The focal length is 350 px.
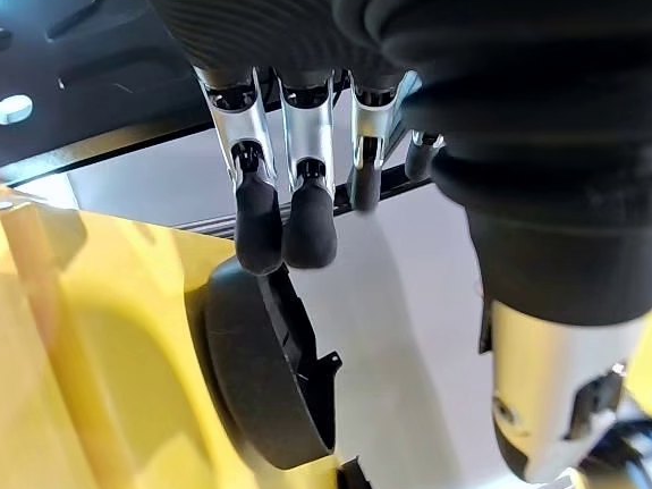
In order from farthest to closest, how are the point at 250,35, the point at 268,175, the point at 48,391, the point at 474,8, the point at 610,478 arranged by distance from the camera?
the point at 610,478
the point at 268,175
the point at 48,391
the point at 250,35
the point at 474,8

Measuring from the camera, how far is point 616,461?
0.200 meters

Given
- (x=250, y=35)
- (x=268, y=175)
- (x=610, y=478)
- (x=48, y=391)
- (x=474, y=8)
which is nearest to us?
(x=474, y=8)

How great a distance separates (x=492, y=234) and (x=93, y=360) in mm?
117

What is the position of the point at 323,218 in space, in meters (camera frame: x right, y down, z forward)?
(-0.001, -0.009, 0.126)

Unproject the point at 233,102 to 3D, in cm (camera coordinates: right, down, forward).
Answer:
(-3.2, -4.9, 12.5)

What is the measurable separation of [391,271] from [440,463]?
53.3cm

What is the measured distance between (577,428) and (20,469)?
0.127m

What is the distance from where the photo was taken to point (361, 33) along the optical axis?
6.3 cm

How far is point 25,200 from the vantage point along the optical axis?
0.352 feet

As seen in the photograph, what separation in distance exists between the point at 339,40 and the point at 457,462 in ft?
3.678

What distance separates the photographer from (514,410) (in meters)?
0.074

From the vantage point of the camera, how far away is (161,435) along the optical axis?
127 millimetres

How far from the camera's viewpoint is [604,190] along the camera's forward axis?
4.9cm

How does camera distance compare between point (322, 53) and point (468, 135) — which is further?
point (322, 53)

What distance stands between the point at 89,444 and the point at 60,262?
5.4 cm

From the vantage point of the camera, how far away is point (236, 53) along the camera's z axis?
3.29 inches

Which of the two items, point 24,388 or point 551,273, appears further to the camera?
point 24,388

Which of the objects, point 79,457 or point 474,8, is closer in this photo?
point 474,8

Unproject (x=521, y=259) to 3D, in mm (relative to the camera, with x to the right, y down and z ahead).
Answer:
(33, 3, 60)

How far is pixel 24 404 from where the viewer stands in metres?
0.091

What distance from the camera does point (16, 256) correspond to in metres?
0.105

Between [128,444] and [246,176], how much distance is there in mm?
97
